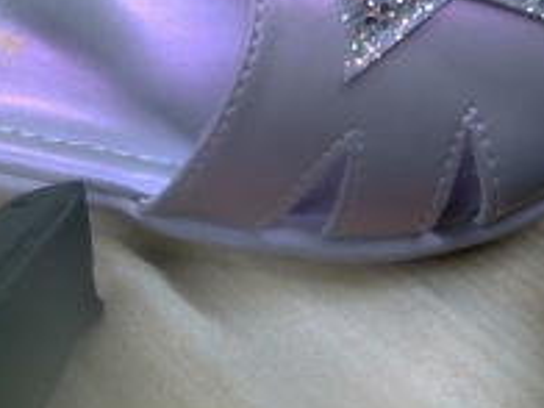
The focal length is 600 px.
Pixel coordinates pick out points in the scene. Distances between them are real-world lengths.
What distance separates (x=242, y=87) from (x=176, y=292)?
42mm

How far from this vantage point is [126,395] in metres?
0.096

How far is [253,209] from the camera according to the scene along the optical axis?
8.8 centimetres

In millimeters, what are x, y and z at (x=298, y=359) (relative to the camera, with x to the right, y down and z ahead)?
(4, 25, 97)

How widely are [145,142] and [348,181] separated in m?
0.040

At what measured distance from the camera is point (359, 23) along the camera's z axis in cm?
7.3

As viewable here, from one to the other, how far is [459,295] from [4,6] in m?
0.101

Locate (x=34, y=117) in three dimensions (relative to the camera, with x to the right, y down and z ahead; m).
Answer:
(-0.042, -0.015, 0.107)

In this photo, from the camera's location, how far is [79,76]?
0.359ft

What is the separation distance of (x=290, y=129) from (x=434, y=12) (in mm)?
23

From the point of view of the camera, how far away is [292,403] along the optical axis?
94 millimetres

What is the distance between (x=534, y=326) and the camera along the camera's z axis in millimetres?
99

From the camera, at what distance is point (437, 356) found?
9.7 cm

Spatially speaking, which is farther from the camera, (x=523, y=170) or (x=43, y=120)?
(x=43, y=120)

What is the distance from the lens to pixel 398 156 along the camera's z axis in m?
0.080

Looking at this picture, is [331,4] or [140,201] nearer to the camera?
[331,4]

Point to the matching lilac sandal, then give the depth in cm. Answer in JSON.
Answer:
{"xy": [284, 54], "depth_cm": 7.4}
